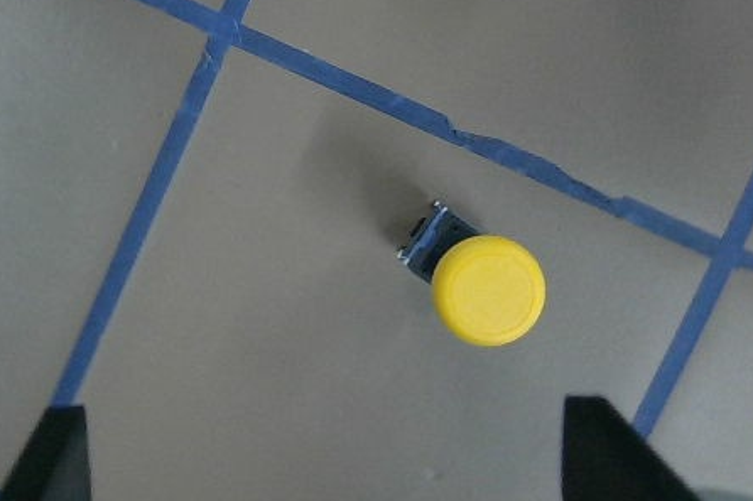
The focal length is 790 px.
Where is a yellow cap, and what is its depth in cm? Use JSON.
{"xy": [488, 289], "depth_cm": 27.7}
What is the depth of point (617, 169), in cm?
34.0
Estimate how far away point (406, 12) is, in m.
0.339
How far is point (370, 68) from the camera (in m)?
0.341
